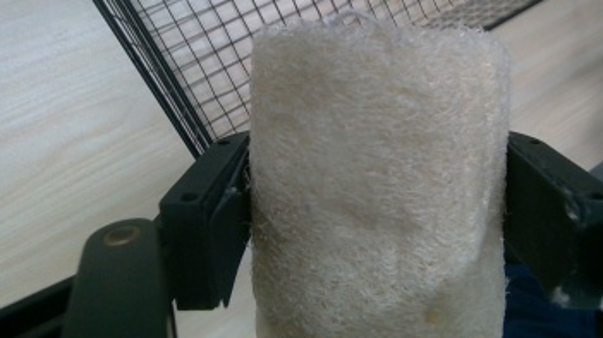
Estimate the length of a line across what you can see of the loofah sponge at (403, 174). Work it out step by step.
Real size ≈ 5.6 cm
Edge pixels: (253, 174), (504, 174)
Size in the image = 504 - 253 = 251 px
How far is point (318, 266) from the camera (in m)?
0.076
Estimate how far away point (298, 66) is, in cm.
7.2
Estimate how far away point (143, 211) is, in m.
0.243
